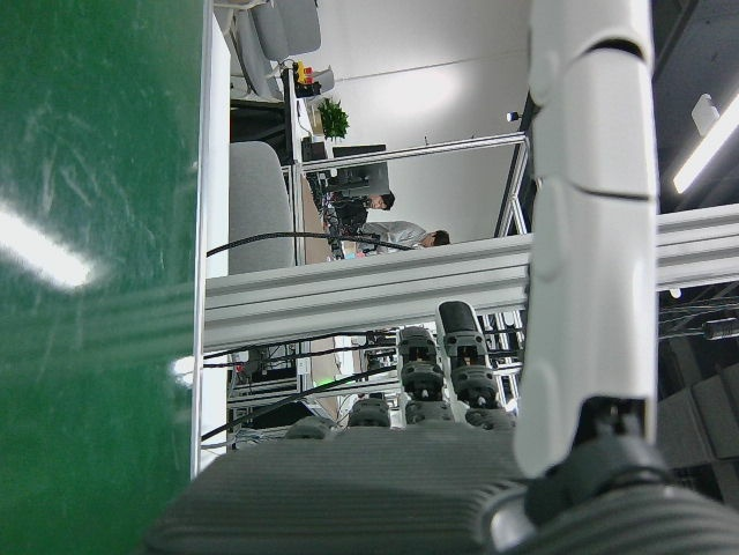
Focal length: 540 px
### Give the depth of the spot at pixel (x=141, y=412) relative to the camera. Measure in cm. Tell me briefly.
24.0 cm.

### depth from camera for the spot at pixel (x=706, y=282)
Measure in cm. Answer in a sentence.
The spot at pixel (x=706, y=282) sits about 45.6 cm away.

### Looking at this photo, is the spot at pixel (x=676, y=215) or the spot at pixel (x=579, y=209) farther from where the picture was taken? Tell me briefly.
Probably the spot at pixel (x=676, y=215).

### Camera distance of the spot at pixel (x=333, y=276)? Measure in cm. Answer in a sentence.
The spot at pixel (x=333, y=276) sits about 47.1 cm away.

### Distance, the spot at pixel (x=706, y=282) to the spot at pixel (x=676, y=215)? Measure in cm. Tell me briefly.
Approximately 6.3 cm.

